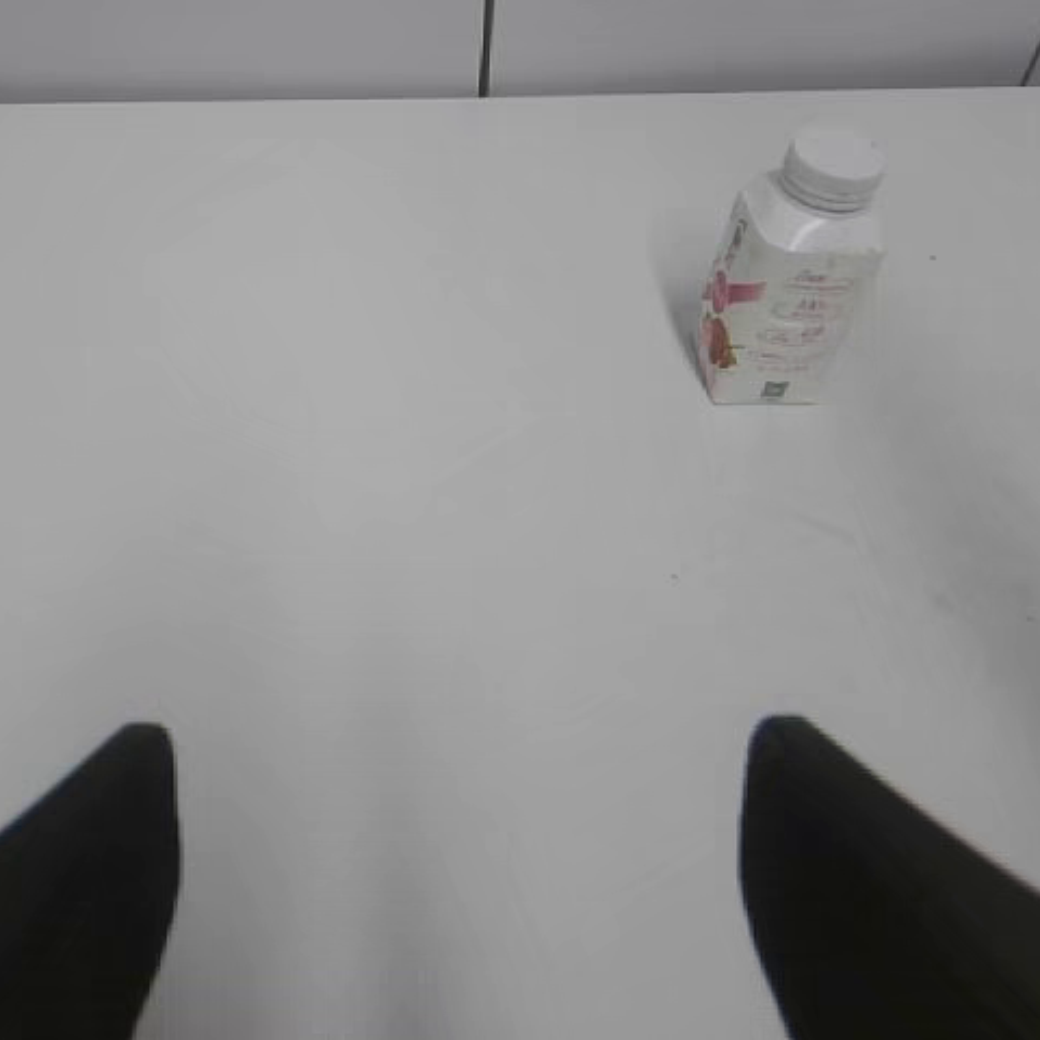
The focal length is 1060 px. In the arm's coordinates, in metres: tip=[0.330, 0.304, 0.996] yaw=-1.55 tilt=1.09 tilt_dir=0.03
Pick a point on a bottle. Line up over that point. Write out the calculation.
Bottle: pixel (787, 306)
Going straight down, the gripper lands: below the image
Error right in the image ≈ 0.145 m
Error up in the image ≈ 0.314 m
Image right, in the arm's axes = (cos(yaw), sin(yaw)) = (cos(-1.55), sin(-1.55)) = (0.021, -1.000)
Image up, in the arm's axes = (-sin(yaw), cos(yaw)) = (1.000, 0.021)
Move = error right · image right + error up · image up = 0.145 · (0.021, -1.000) + 0.314 · (1.000, 0.021) = (0.317, -0.138) m
Target = tip + move = (0.330, 0.304) + (0.317, -0.138) = (0.647, 0.166) m
Distance to move = √(0.317² + (-0.138)²) = 0.346 m
Lined up before the move (within 0.02 m)? 0.346 ≥ 0.02, so no
